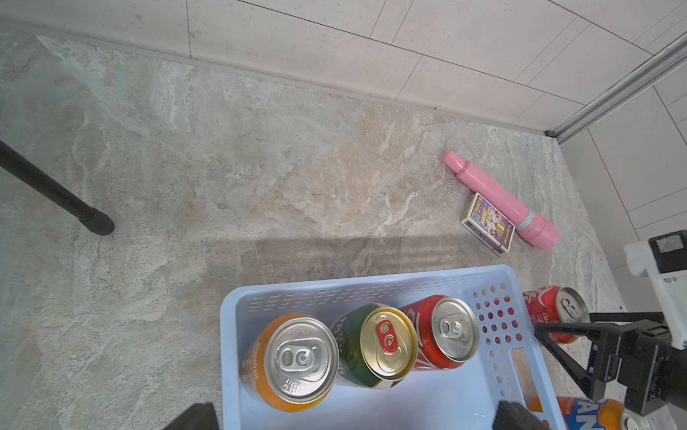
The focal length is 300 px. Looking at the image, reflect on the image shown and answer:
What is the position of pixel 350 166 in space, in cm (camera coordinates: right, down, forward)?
(1.0, -6.2, 43.2)

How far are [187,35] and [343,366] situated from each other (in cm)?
41.5

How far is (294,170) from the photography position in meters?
0.40

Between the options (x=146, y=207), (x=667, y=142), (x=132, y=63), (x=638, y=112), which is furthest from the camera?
(x=638, y=112)

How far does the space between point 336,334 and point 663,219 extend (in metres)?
0.69

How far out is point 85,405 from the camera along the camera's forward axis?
23.8 centimetres

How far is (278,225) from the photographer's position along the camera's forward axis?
1.174ft

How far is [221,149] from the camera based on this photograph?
371 mm

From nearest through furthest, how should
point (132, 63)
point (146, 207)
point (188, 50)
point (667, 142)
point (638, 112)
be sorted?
point (146, 207), point (132, 63), point (188, 50), point (667, 142), point (638, 112)

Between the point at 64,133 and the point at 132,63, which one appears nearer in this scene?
the point at 64,133

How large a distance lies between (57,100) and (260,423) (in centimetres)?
36.2

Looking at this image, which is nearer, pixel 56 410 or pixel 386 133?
pixel 56 410

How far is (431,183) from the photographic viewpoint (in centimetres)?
47.8

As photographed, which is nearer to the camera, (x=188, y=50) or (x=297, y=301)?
(x=297, y=301)

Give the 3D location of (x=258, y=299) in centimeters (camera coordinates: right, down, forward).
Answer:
(-7.2, 6.7, 25.4)

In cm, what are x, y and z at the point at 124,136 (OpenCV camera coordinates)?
(-23.0, -7.6, 33.7)

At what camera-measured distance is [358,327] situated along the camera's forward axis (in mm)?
228

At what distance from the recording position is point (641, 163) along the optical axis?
57.9 centimetres

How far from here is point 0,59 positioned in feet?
1.07

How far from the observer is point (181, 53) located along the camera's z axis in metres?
0.42

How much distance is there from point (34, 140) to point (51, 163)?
1.06 inches

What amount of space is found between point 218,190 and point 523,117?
2.092 feet

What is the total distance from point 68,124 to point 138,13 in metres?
0.15
